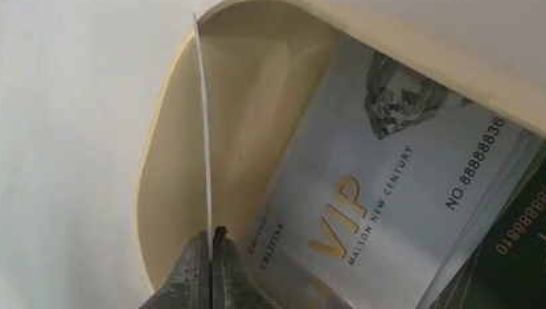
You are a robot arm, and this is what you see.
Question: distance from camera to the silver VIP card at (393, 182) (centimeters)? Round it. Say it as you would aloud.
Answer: sixteen centimetres

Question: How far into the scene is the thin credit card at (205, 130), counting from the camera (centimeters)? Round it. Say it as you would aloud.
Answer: seventeen centimetres

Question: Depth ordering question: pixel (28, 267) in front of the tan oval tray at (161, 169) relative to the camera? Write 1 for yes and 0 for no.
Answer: 0

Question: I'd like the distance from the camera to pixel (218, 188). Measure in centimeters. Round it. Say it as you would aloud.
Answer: eighteen centimetres

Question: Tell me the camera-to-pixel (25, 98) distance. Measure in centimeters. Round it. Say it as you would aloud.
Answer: thirty centimetres

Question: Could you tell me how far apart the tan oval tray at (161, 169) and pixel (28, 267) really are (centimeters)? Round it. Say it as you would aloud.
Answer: nineteen centimetres

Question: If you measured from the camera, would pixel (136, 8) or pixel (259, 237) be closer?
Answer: pixel (259, 237)

